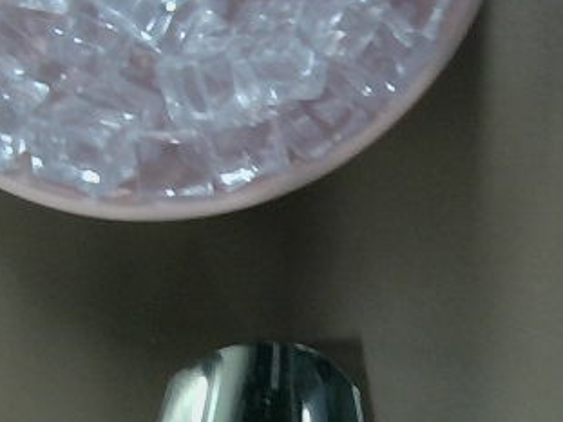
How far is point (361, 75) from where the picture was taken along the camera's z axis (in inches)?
10.10

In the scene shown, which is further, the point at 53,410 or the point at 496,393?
the point at 53,410

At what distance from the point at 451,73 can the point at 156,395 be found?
0.543ft

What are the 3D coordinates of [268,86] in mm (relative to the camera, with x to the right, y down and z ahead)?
(-4, -38, 264)

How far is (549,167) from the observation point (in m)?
0.307

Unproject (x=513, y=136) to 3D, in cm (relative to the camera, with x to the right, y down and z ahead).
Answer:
(8.6, -2.8, 30.9)

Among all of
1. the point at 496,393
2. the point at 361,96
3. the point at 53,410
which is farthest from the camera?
the point at 53,410

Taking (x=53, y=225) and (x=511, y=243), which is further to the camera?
(x=53, y=225)

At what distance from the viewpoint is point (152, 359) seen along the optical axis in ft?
1.056

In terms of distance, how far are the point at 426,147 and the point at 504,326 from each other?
0.073 meters

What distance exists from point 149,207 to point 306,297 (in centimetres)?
8.9

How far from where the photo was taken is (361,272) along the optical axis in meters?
0.313

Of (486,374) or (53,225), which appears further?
(53,225)

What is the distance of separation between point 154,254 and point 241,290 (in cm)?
3.6

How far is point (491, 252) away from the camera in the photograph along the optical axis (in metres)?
0.307

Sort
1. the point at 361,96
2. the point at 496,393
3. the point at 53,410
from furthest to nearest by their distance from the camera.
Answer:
1. the point at 53,410
2. the point at 496,393
3. the point at 361,96

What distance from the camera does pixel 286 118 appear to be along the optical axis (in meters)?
0.259

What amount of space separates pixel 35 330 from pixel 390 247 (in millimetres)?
140

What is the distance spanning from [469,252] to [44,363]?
0.168 meters

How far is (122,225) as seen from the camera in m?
0.327

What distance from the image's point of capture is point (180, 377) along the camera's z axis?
1.034ft

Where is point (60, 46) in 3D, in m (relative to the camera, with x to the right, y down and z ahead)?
(-0.068, -0.051, 0.273)

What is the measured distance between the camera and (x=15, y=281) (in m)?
0.331
